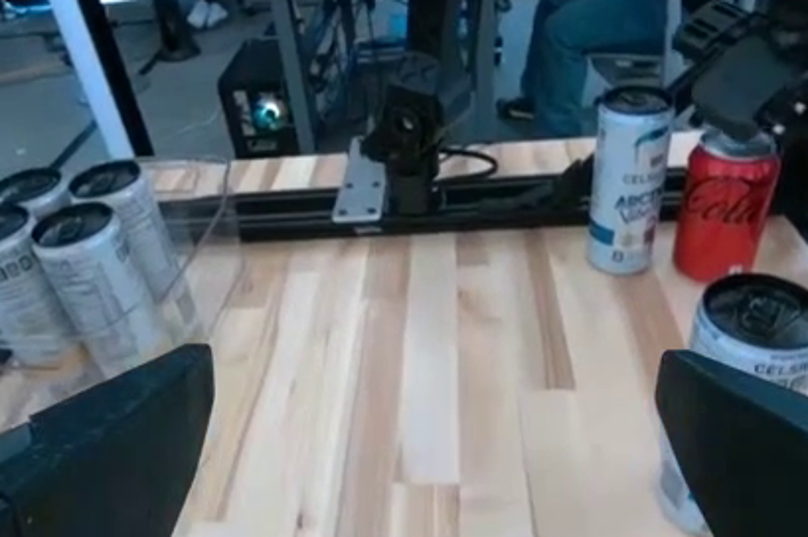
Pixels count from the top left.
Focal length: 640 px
(1) If you reflected this image in a mirror held along its side edge, would the reflection show the silver can at (637, 107) to the right or left of the silver-grey can at (80, 233)?
Solution: Left.
(2) To slide the silver can at (637, 107) until it touches the silver-grey can at (80, 233), which way, left or right, must the silver can at (637, 107) be pushed as seen in the image?
Solution: Left.
(3) Does the right half of the photo contain more or less of the red soda can at (733, 166) than the left half?
Solution: More.
(4) Imagine wiping the image blank with a sideways stroke beginning at the left border. Does the red soda can at (733, 166) vanish ahead of the centre point?
Solution: No.
